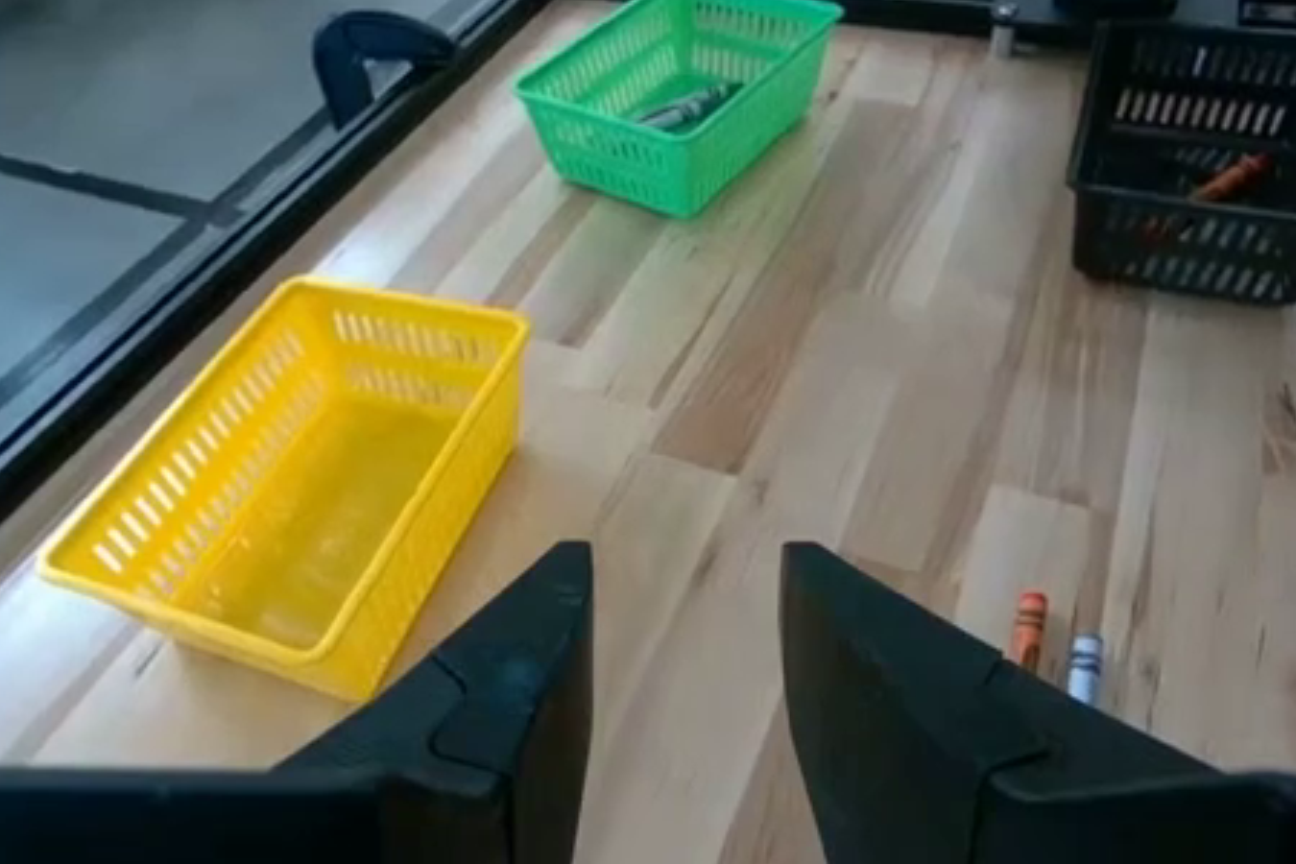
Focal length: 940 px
**Question:** Toward which side of the frame must the orange crayon at (1029,609) be moved to get to the yellow bin at (269,531)? Say left or right.
**Answer:** left

**Question:** Is the yellow bin at (269,531) narrow enough to be grasped by fingers that can open only to 5 centimeters?
**Answer:** no

**Question:** With the yellow bin at (269,531) as the goal, is the required motion of the grey-white crayon at (1087,646) to the left or to the right in the image?
**Answer:** left

